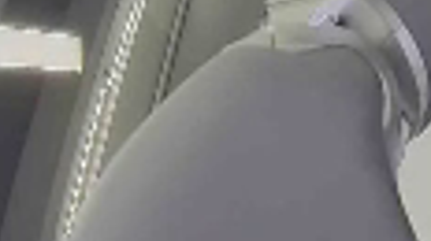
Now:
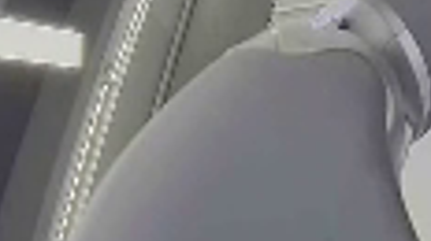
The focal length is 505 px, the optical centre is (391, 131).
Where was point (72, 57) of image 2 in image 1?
[70, 61]
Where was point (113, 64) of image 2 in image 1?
[110, 67]
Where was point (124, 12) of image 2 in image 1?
[120, 13]
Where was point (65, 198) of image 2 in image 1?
[68, 202]
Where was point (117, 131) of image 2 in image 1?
[116, 132]
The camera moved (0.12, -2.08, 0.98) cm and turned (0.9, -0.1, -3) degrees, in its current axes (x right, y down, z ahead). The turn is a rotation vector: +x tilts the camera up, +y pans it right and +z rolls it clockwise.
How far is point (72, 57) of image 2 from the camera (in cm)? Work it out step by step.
Match in image 1: (70, 61)
Lens distortion: too large to triangulate
Depth ≈ 138.8 cm
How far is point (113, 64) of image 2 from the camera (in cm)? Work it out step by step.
Match in image 1: (110, 67)
Lens distortion: too large to triangulate
Depth ≈ 156.6 cm
